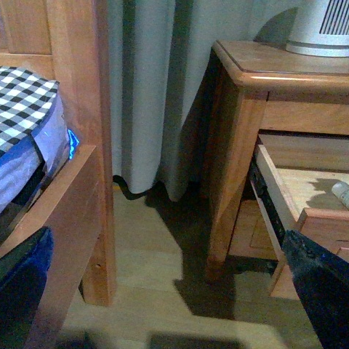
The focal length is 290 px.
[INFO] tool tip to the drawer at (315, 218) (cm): 22.7
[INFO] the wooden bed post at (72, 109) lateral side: left
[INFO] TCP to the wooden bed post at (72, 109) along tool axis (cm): 30.8
